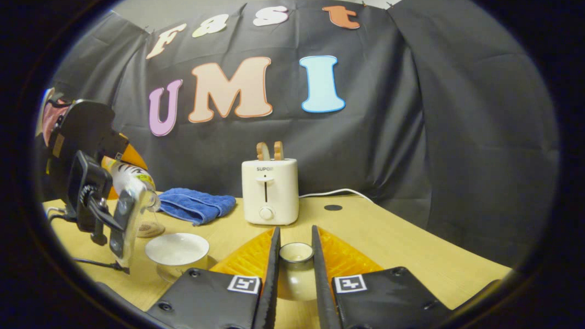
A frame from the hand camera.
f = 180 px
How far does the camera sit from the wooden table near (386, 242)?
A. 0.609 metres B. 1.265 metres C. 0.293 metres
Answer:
C
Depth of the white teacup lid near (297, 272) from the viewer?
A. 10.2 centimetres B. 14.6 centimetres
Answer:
A
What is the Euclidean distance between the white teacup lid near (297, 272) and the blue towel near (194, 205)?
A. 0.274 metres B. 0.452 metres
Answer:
B
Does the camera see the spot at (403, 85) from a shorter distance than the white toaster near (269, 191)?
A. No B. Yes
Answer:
A
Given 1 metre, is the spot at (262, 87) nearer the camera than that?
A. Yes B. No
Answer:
A
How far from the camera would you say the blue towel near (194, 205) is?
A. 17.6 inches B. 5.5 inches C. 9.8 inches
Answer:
A
